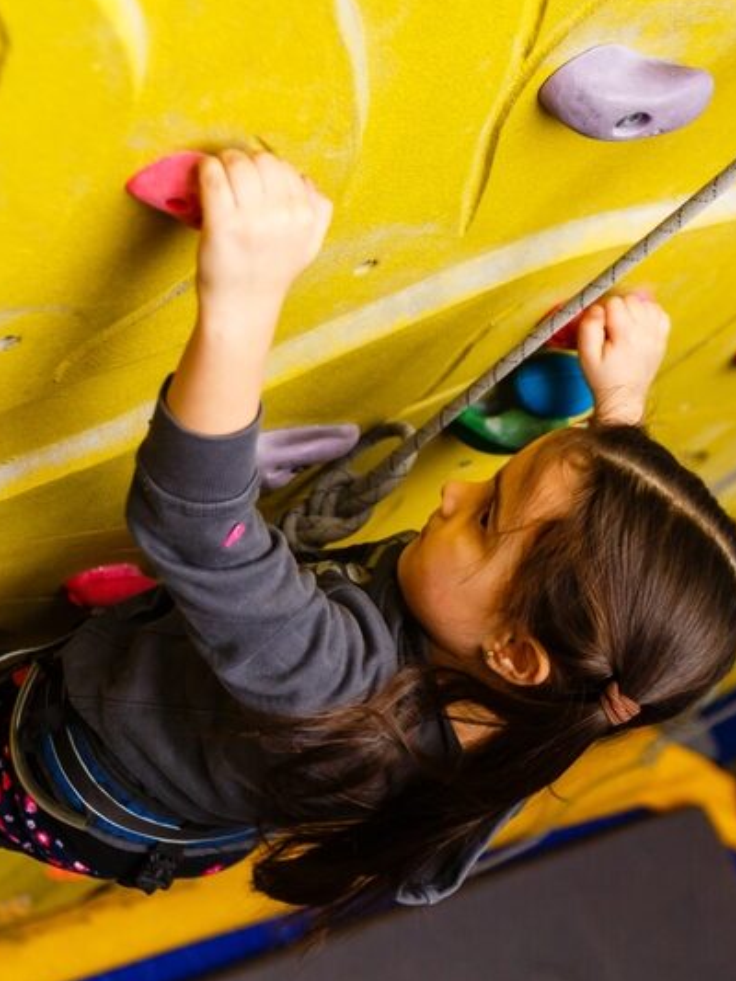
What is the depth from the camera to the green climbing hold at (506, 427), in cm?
105.6
